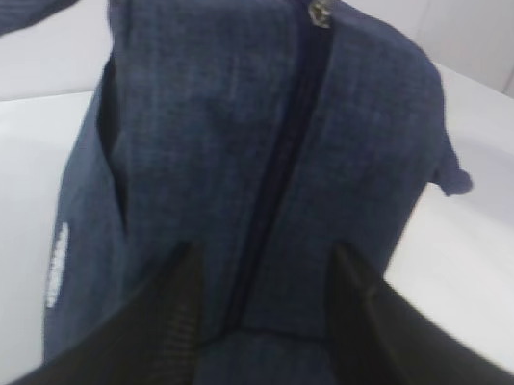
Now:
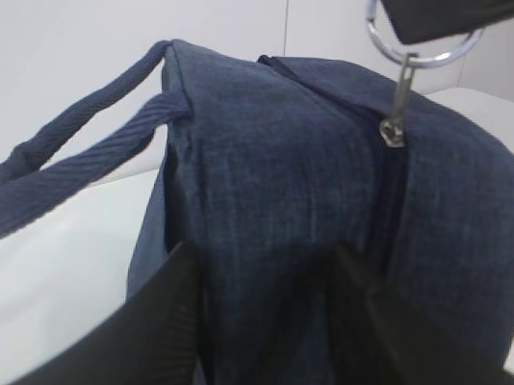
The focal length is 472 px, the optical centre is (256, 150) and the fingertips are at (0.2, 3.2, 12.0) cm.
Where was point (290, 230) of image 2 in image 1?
[210, 82]
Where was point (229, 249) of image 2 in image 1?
[148, 88]
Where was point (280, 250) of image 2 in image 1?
[199, 100]
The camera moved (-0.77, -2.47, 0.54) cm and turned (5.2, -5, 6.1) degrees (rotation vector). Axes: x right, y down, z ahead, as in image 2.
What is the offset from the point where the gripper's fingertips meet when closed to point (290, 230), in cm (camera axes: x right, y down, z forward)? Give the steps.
Same point in image 1: (210, 82)
Lens distortion: small
Corrected for the turn = (210, 82) rotated by (-5.2, 5, -6.1) degrees = (247, 128)
Shift in y = 128 - 230 = -102 px
Pixels from centre = 128 - 150 = -22 px
Depth = (focal length * move down - pixels from centre * move ahead) / shift = (472 * (-2.47) - (-22) * 0.54) / (-102) = (-1165.84 - (-11.88)) / (-102) = -1153.96 / (-102) = 11.3 cm
Right of the camera = (x - centre x) * depth / focal length = (290 - 256) * 11.3 / 472 = 0.8 cm
Down from the camera = (y - centre y) * depth / focal length = (230 - 150) * 11.3 / 472 = 1.9 cm
From the fingertips = (right, down, depth) - fingertips = (0.8, 1.9, 11.3) - (0.2, 3.2, 12.0) = (0.6, -1.3, -0.7) cm
Would the fingertips close on that exact spot? maybe
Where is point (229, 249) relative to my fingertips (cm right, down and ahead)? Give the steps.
Same point in image 1: (148, 88)
Lens distortion: small
Corrected for the turn = (148, 88) rotated by (-5.2, 5, -6.1) degrees = (188, 141)
Shift in y = 141 - 249 = -108 px
Pixels from centre = 141 - 150 = -9 px
Depth = (focal length * move down - pixels from centre * move ahead) / shift = (472 * (-2.47) - (-9) * 0.54) / (-108) = (-1165.84 - (-4.86)) / (-108) = -1160.98 / (-108) = 10.7 cm
Right of the camera = (x - centre x) * depth / focal length = (229 - 256) * 10.7 / 472 = -0.6 cm
Down from the camera = (y - centre y) * depth / focal length = (249 - 150) * 10.7 / 472 = 2.2 cm
From the fingertips = (right, down, depth) - fingertips = (-0.6, 2.2, 10.7) - (0.2, 3.2, 12.0) = (-0.8, -1.0, -1.3) cm
Would the fingertips close on that exact spot? maybe
